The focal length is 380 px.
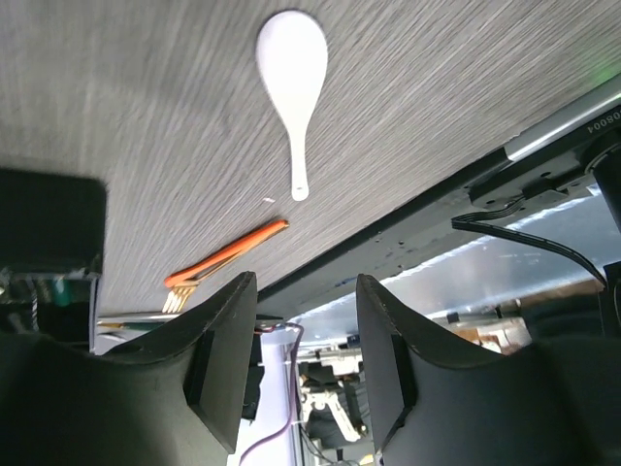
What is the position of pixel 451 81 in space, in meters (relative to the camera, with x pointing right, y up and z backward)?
(0.061, 0.066, -0.164)

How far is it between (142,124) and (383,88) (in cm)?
10.6

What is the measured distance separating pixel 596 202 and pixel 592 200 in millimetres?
10

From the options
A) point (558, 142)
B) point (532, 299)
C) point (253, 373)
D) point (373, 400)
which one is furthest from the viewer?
point (532, 299)

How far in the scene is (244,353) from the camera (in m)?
0.118

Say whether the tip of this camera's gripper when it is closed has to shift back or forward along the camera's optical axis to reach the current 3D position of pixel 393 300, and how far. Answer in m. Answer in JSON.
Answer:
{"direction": "back", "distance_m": 0.039}

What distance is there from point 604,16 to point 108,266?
1.148 feet

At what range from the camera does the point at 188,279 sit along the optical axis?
37.0 cm

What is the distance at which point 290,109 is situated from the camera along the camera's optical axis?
15.9 centimetres

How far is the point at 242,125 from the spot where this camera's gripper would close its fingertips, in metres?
0.076

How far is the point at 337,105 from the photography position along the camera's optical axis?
0.169 meters

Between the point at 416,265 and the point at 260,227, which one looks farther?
the point at 416,265

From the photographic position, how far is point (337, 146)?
0.198 m

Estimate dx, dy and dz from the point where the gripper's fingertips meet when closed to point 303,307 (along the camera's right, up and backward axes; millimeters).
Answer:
(-10, -94, -422)

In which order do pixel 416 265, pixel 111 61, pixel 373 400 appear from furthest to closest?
pixel 416 265 → pixel 111 61 → pixel 373 400

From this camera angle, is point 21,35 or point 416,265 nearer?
point 21,35

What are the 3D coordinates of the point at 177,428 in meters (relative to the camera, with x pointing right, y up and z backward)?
(-0.023, -0.033, -0.064)

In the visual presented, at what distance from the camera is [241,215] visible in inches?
10.24

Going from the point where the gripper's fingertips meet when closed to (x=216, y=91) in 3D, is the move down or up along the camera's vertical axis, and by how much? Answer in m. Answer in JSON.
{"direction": "up", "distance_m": 0.075}

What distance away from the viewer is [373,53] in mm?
144

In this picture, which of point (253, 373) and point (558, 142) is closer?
point (558, 142)

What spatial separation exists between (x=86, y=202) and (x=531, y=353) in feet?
0.672

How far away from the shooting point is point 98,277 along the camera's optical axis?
0.185 m

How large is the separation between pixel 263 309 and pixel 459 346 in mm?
493

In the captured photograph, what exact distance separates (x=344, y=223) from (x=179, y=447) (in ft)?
0.780

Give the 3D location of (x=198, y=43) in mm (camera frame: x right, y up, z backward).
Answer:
(-39, 65, -130)

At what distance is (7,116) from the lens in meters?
0.149
